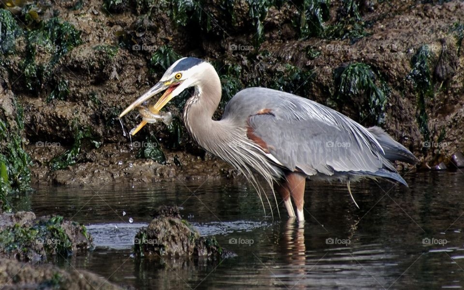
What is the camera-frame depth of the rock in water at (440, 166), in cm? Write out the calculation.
Opposite edges: (432, 168), (446, 166)
Actual span parallel to the image plane ≈ 24.0 cm
Apparent span = √((446 − 432)² + (168 − 166)²) = 14 px
Focal length ≈ 640 px
Distance = focal length × actual span ÷ apparent span = 640 × 24.0 ÷ 14 = 1097.1 cm
